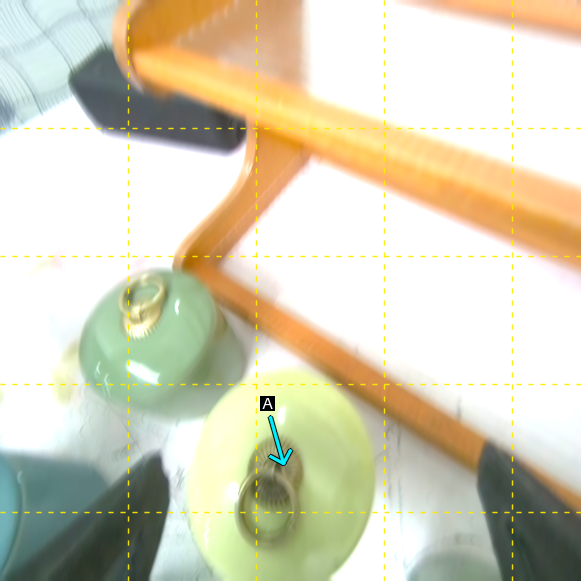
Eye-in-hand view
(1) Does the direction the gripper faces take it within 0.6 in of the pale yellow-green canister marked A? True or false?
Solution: false
